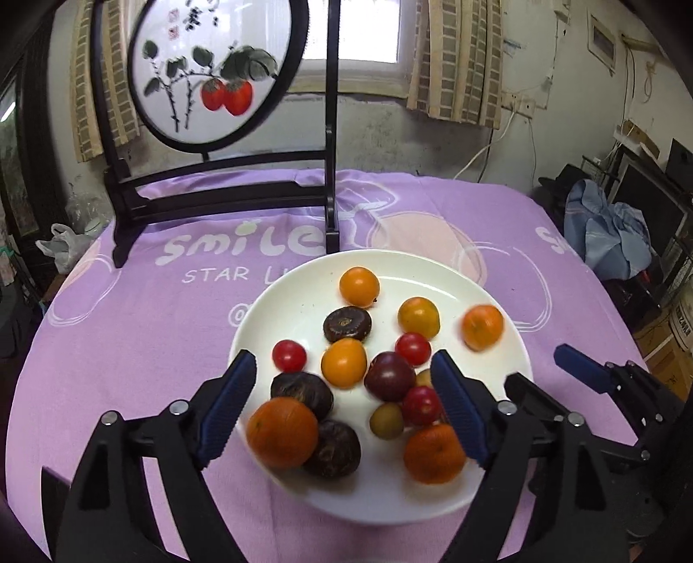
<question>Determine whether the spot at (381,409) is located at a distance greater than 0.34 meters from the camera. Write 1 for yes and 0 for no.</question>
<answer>0</answer>
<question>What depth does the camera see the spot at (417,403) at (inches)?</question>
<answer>6.2 inches.</answer>
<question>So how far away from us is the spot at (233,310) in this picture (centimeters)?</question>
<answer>25.8 centimeters.</answer>
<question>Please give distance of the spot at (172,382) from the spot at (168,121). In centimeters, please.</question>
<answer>33.5 centimeters.</answer>
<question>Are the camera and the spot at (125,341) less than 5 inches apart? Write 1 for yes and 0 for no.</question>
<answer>0</answer>
